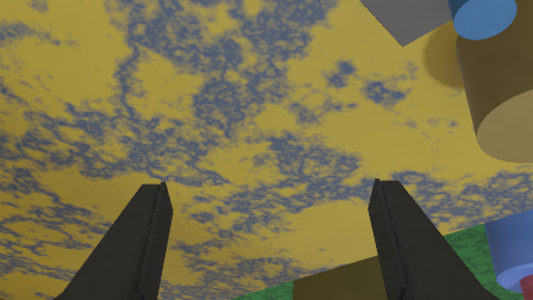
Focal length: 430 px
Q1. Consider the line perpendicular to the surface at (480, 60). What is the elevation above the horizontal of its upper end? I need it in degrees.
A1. ~0 degrees.

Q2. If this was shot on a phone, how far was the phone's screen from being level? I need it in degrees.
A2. ~55 degrees.

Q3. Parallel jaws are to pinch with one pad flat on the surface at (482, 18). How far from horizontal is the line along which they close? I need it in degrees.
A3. ~90 degrees.

